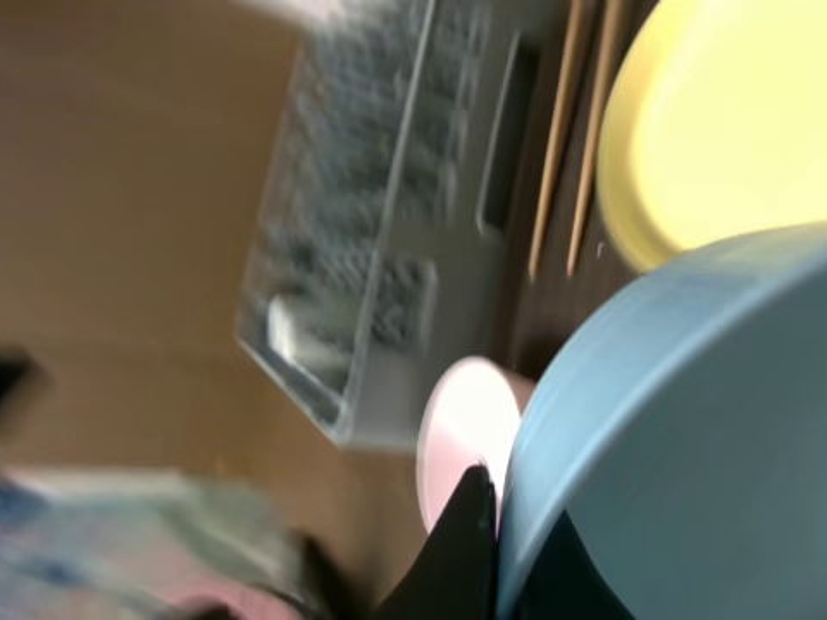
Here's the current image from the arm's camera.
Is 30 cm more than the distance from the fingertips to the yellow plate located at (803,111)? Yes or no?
yes
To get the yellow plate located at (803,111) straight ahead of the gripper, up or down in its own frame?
up
